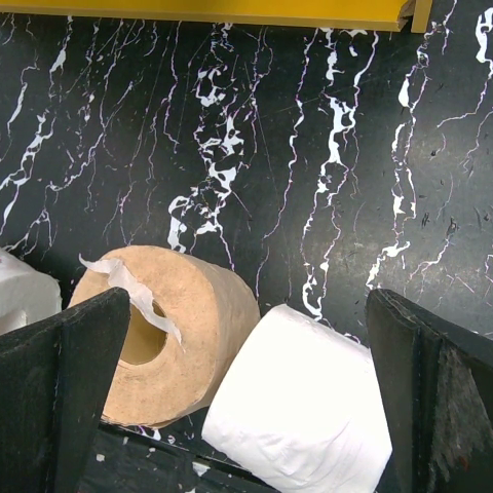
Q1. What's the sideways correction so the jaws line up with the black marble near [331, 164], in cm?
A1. right: 6.6

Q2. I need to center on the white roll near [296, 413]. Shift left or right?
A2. right

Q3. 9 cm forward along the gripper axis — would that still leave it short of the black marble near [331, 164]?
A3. yes

